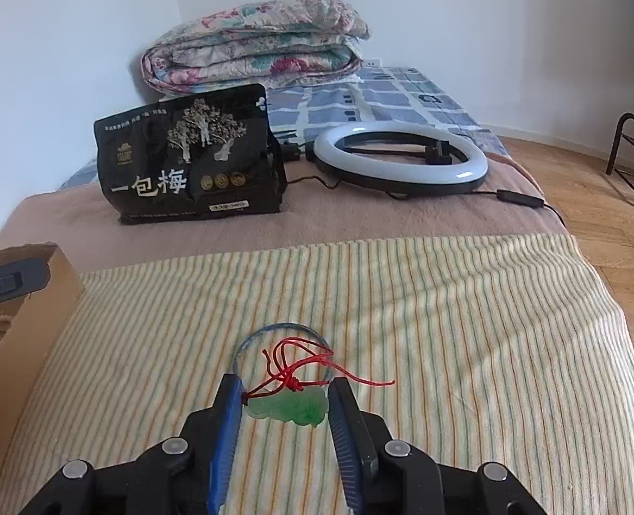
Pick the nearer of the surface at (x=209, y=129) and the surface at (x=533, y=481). surface at (x=533, y=481)
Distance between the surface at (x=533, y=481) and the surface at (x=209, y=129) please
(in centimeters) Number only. 42.6
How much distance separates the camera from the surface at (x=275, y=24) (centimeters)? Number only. 82.6
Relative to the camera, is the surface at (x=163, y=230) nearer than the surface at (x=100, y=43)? Yes.
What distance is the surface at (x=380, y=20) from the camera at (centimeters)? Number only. 118.3
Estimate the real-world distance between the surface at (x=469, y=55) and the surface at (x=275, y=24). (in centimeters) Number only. 94.7
